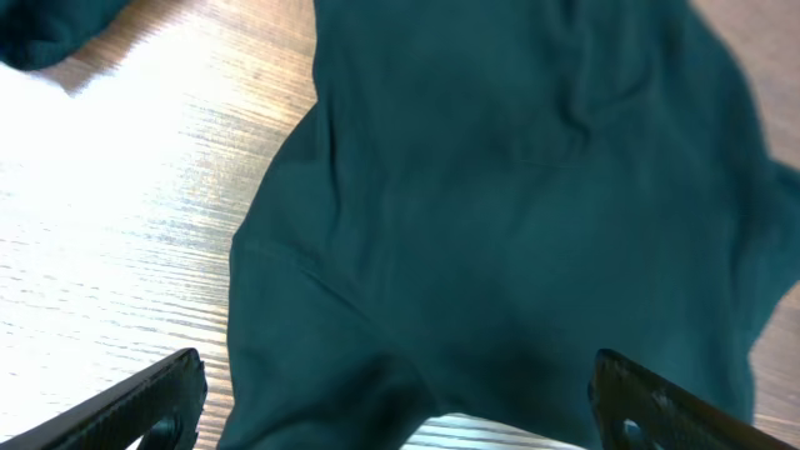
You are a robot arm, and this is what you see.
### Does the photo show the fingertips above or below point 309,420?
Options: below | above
above

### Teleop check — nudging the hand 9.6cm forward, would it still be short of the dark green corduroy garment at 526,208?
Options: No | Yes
Yes

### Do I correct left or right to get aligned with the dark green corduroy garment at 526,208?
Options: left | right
right

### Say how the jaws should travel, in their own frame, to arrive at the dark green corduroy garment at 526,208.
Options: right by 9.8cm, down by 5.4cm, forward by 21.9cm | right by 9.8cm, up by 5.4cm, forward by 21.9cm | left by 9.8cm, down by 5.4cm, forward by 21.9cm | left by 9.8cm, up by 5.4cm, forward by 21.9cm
right by 9.8cm, down by 5.4cm, forward by 21.9cm

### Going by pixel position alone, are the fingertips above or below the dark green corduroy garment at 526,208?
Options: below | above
below

